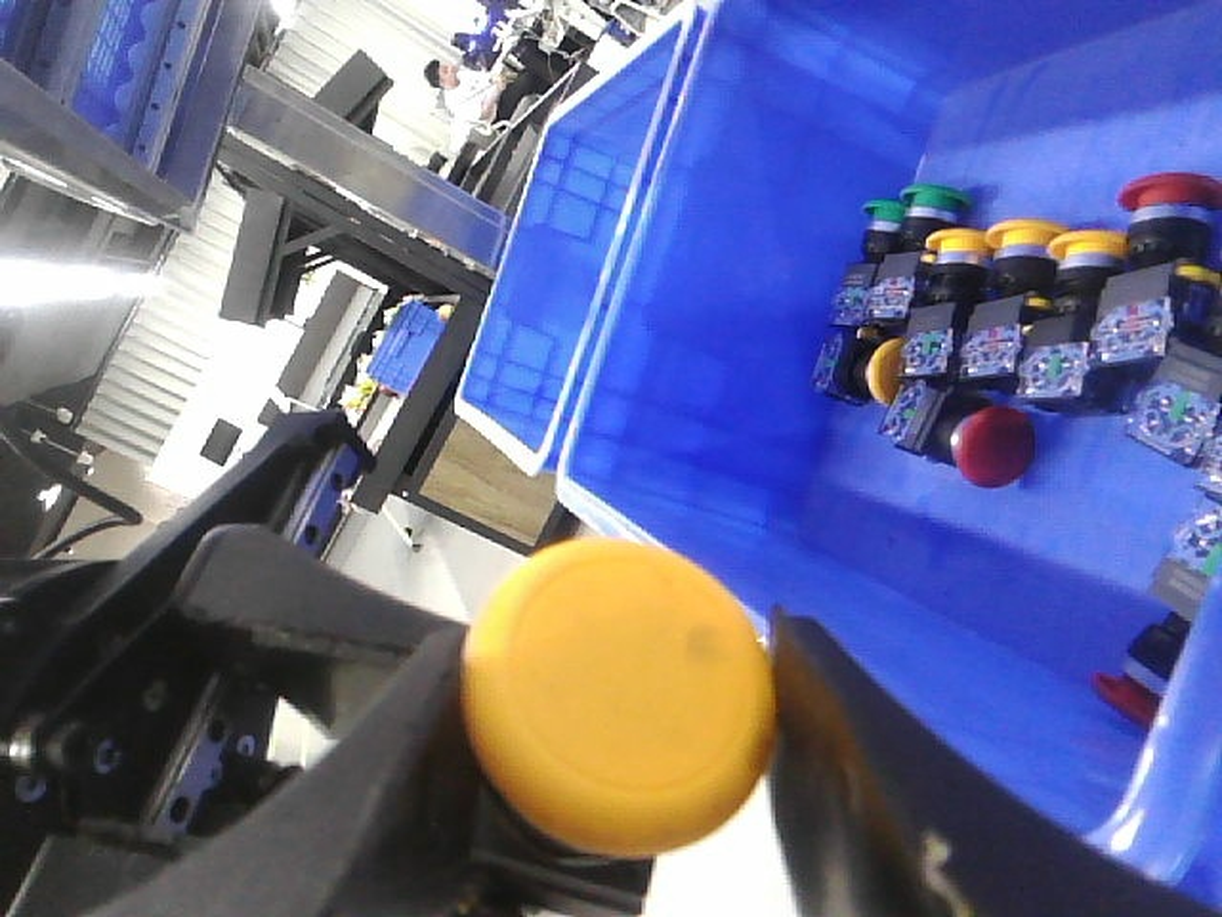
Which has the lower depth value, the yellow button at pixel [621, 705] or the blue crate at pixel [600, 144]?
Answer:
the yellow button
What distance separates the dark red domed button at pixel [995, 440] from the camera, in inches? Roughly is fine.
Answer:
approx. 17 inches
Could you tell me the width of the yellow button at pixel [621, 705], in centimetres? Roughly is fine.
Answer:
approx. 4 centimetres
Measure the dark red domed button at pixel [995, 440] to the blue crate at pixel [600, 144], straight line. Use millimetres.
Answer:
approx. 658 millimetres
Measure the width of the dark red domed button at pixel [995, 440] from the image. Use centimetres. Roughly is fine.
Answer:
approx. 4 centimetres
